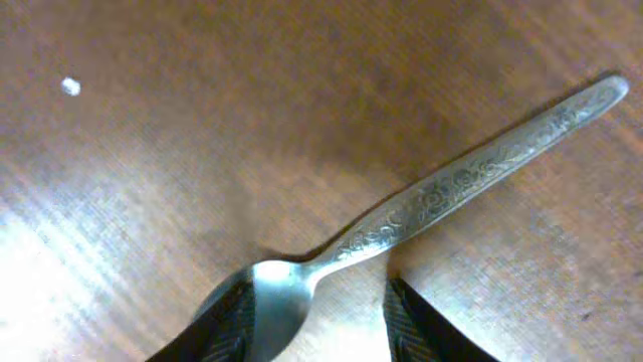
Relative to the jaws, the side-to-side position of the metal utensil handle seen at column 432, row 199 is 2.5 centimetres right.
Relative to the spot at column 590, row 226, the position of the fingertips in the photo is lower.
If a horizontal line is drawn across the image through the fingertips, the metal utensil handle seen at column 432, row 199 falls above it.
